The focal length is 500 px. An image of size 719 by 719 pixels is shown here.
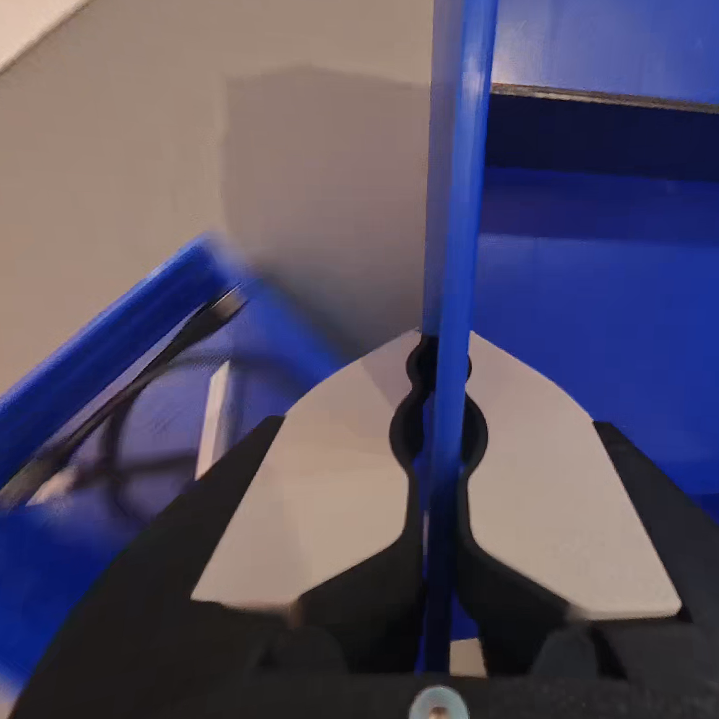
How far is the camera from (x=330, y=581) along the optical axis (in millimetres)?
66

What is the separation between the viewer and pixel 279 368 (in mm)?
358

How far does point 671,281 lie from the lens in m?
0.178

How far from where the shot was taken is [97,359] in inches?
10.91

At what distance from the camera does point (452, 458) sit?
9.0 cm

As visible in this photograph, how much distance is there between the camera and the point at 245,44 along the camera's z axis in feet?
1.097

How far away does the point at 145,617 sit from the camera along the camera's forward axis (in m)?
0.066

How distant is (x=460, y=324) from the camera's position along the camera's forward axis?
0.284 ft

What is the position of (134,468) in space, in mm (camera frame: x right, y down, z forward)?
(-141, 72, 354)

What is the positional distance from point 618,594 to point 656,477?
0.98 inches

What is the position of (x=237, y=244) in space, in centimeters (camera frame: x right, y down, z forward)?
(-7.4, -7.4, 34.7)

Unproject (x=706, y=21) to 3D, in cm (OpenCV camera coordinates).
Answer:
(12.2, -11.8, 15.9)

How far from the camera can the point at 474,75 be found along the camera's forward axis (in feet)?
0.250
